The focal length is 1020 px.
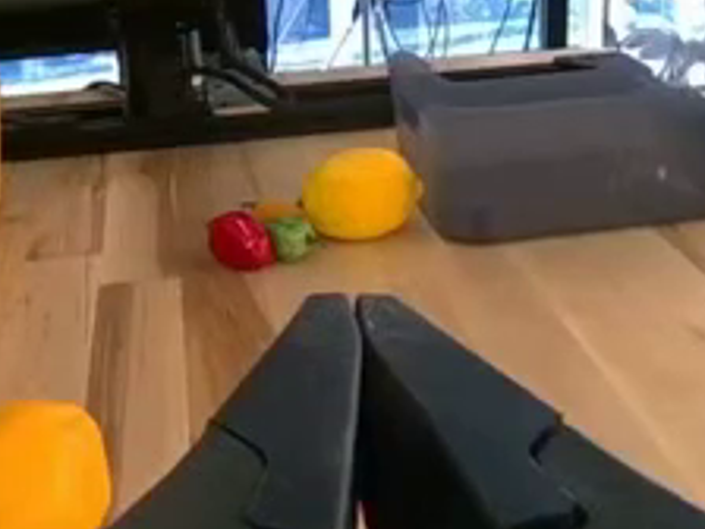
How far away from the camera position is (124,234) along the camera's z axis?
607 mm

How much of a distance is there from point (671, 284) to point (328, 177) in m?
0.191

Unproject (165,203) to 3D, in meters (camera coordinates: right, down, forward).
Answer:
(-0.121, -0.040, 0.648)

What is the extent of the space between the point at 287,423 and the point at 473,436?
13 millimetres

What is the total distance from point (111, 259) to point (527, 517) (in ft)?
1.742

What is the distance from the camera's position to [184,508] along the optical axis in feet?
0.210

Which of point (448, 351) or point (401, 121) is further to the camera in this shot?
point (401, 121)

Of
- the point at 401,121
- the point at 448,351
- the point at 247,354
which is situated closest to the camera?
the point at 448,351

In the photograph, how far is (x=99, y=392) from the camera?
1.471 ft

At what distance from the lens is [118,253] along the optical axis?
584 mm

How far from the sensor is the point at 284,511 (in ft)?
0.210

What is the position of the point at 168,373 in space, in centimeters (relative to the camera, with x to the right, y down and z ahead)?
(-8.4, 4.9, 46.4)

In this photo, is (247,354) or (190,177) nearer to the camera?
(247,354)

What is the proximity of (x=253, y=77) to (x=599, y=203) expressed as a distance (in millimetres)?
311

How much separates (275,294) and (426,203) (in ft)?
0.425

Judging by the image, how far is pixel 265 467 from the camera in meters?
0.070

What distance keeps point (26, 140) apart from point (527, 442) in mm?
715

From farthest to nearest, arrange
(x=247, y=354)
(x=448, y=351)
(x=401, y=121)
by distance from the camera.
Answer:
(x=401, y=121) → (x=247, y=354) → (x=448, y=351)

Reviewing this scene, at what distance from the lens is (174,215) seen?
24.86 inches

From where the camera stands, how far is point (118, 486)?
0.389 m

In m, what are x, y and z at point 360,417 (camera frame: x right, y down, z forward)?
(0.000, 0.012, 0.084)

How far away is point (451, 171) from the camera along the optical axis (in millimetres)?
563
